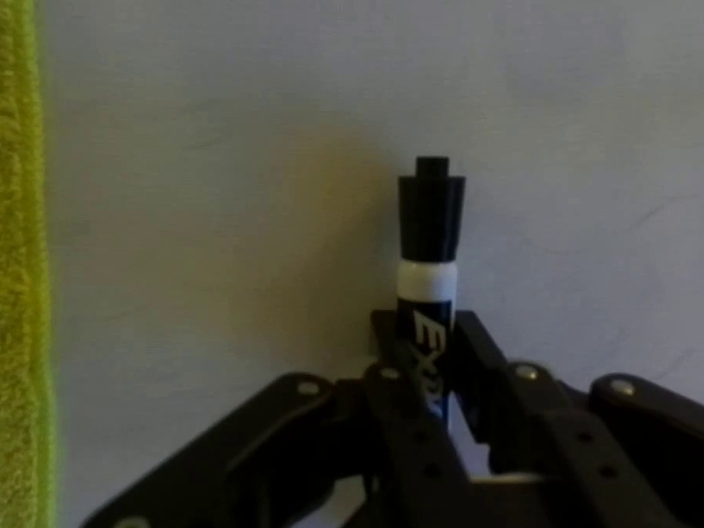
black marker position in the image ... [431, 220]
